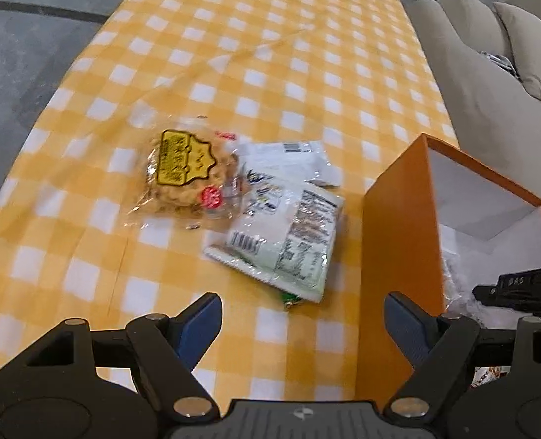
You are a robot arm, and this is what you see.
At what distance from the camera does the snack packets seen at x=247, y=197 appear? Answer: 0.325 m
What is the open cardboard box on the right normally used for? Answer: Holding or storing things
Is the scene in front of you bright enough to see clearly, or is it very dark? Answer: Bright enough to see clearly
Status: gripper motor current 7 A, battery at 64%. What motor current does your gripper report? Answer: 7 A
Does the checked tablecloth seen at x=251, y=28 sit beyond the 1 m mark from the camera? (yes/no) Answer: no
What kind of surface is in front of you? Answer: It is a table covered with a yellow and white checked cloth.
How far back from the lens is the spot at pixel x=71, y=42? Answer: 0.904 m
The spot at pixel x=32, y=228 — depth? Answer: 0.266 m
